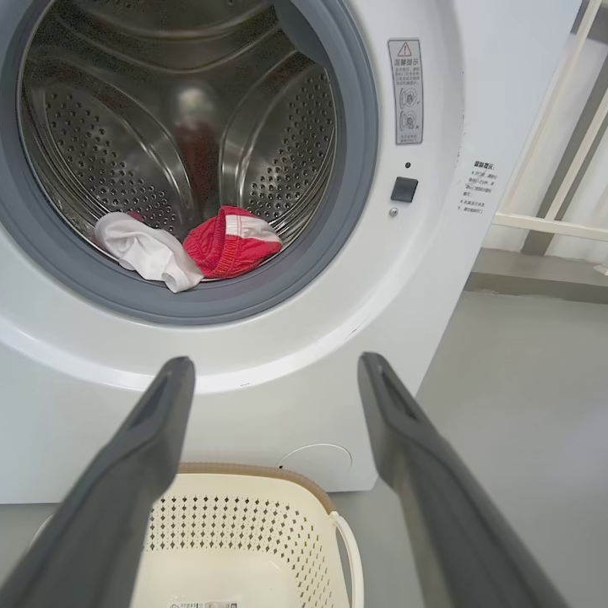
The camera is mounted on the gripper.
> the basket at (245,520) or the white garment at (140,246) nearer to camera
white garment
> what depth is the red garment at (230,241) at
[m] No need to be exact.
0.46
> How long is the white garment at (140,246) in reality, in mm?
115
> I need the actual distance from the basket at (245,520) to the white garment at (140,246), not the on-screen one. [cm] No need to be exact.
36
